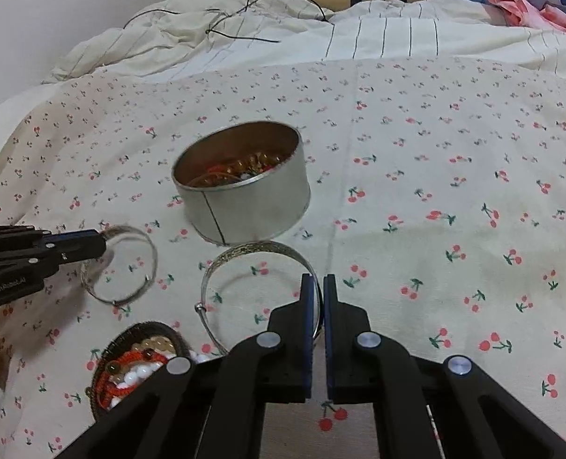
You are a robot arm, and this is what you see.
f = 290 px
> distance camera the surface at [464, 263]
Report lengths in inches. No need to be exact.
5
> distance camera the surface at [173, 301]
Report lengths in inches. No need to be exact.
7
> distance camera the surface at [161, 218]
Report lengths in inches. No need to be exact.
9
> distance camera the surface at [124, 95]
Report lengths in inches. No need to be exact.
20
